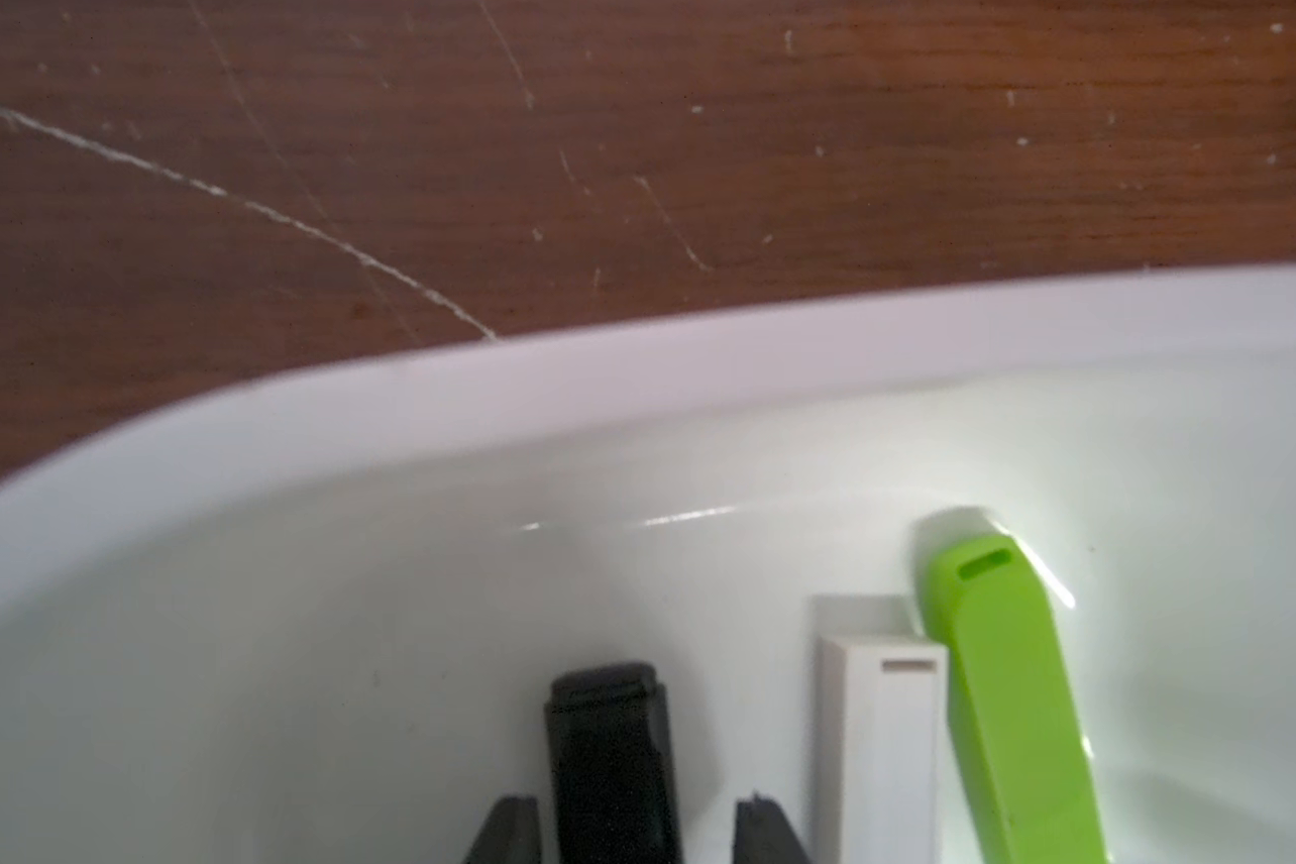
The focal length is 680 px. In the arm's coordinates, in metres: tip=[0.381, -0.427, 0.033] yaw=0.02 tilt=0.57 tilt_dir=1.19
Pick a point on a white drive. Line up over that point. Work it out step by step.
White drive: pixel (883, 778)
Spot straight below the gripper: (641, 802)
Offset right in the image ~ 0.036 m
Offset up in the image ~ 0.000 m
Image right, in the arm's axes = (cos(yaw), sin(yaw)) = (cos(0.02), sin(0.02)) = (1.000, 0.020)
Image up, in the arm's axes = (-sin(yaw), cos(yaw)) = (-0.020, 1.000)
Move = offset right * image right + offset up * image up = 0.036 * (1.000, 0.020) + 0.000 * (-0.020, 1.000) = (0.036, 0.001) m
Goal = tip + move = (0.381, -0.427) + (0.036, 0.001) = (0.417, -0.426) m
Distance to move = sqrt(0.036**2 + 0.001**2) = 0.036 m
Lined up to begin with (within 0.02 m)? 0.036 >= 0.02, so no
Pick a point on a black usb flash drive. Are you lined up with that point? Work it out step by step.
Black usb flash drive: pixel (616, 778)
Spot straight below the gripper: (641, 802)
Offset right in the image ~ -0.004 m
Offset up in the image ~ 0.004 m
Image right, in the arm's axes = (cos(yaw), sin(yaw)) = (cos(0.02), sin(0.02)) = (1.000, 0.020)
Image up, in the arm's axes = (-sin(yaw), cos(yaw)) = (-0.020, 1.000)
Move = offset right * image right + offset up * image up = -0.004 * (1.000, 0.020) + 0.004 * (-0.020, 1.000) = (-0.004, 0.004) m
Goal = tip + move = (0.381, -0.427) + (-0.004, 0.004) = (0.377, -0.423) m
Distance to move = sqrt((-0.004)**2 + 0.004**2) = 0.006 m
Lined up (within 0.02 m)? 0.006 < 0.02, so yes
